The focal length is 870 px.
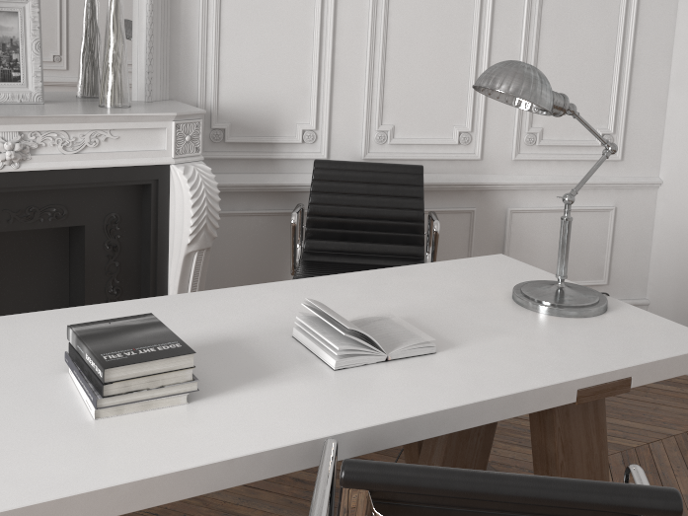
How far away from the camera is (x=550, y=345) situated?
2237 millimetres

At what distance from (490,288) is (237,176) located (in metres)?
1.57

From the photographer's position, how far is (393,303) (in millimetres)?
2489

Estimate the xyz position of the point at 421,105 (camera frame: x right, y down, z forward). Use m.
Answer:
(0.36, -0.71, 4.01)

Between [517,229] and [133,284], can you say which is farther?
[517,229]

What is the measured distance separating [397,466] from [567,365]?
3.14ft

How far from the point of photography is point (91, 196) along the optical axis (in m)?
3.35

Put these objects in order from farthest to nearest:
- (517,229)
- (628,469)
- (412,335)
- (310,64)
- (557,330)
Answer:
1. (517,229)
2. (310,64)
3. (557,330)
4. (412,335)
5. (628,469)

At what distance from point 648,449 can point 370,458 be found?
105 centimetres

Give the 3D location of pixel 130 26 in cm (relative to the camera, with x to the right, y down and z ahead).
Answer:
(-88, -95, 350)

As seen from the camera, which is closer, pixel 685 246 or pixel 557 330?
pixel 557 330

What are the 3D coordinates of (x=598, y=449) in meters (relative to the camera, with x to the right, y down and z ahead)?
(0.64, 0.48, 2.28)

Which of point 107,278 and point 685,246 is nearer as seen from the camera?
point 107,278

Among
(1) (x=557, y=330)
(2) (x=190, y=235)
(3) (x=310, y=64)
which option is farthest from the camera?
(3) (x=310, y=64)

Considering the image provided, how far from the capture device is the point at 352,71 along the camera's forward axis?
3882 mm

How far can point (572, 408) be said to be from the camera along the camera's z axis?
219 centimetres

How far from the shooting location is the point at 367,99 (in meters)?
3.92

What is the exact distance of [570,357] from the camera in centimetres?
217

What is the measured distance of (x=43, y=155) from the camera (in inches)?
122

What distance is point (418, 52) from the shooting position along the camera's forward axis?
3937mm

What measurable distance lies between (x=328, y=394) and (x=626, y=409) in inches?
85.3

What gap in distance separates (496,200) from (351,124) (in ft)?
2.72

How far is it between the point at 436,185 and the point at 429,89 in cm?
46
